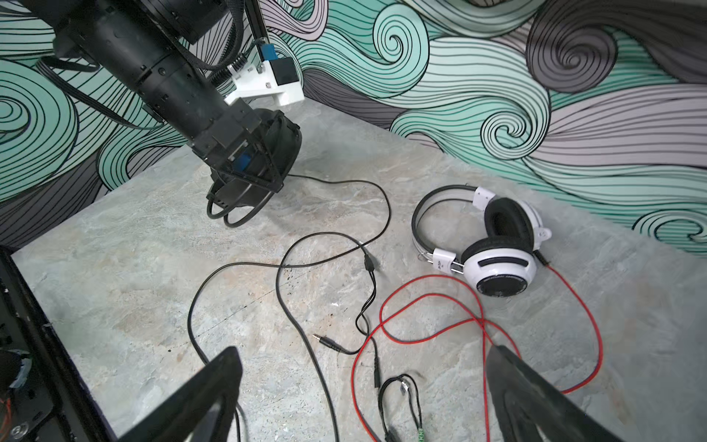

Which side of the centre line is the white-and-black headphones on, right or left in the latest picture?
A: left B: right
B
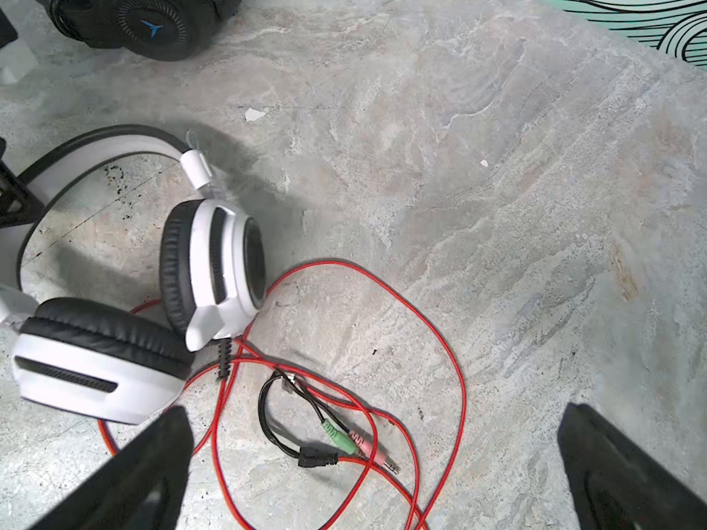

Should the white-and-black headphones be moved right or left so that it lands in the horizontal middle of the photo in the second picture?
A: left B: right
B
